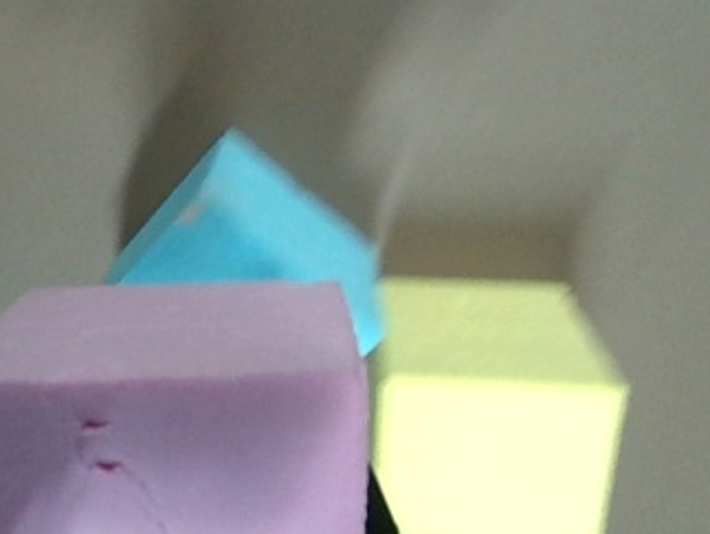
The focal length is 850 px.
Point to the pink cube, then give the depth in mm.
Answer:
(152, 466), 116 mm

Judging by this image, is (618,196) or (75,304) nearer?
(75,304)

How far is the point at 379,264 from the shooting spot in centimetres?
28.1

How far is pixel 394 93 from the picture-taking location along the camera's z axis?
260mm

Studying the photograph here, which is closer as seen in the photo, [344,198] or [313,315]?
[313,315]

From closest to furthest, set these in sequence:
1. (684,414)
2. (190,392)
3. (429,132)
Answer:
(190,392) < (429,132) < (684,414)

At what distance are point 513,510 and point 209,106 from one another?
144mm

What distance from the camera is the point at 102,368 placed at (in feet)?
0.39

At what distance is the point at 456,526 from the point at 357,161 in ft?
0.36

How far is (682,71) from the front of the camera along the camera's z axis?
26.1 centimetres

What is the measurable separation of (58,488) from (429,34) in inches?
7.15

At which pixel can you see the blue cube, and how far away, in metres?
(242, 231), 0.214 metres

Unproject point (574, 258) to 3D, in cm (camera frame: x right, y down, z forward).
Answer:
(6.8, -0.4, 28.4)

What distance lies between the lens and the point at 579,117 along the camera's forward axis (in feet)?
0.87

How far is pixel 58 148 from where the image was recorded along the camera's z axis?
262mm

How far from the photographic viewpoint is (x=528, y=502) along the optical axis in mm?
242

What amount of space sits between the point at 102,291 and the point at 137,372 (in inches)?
1.72

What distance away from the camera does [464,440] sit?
0.23 m

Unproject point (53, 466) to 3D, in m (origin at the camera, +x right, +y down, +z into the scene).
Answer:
(-0.041, 0.028, 0.115)

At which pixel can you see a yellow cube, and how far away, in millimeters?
(495, 449), 235 millimeters
